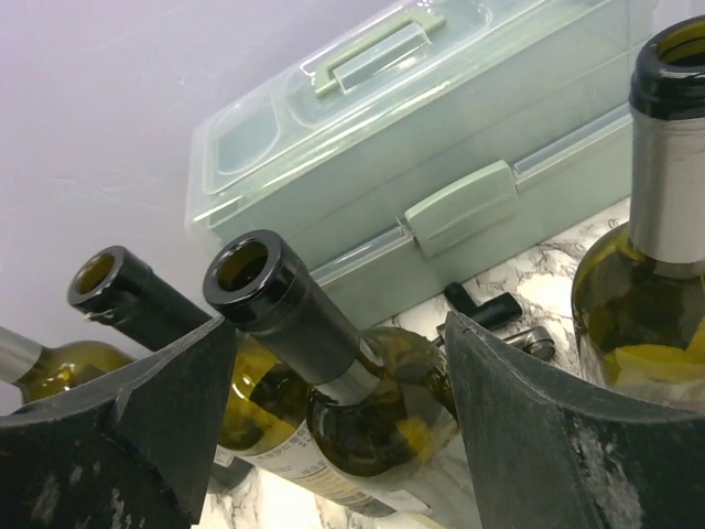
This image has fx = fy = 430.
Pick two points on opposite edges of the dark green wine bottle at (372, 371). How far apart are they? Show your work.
Real span ≈ 6.4 cm
Edges: (307, 421), (419, 336)
Apparent span = √((419 - 307)² + (421 - 336)²) = 141 px
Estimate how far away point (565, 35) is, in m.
0.30
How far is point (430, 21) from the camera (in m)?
0.36
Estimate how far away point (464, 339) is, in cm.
12.1
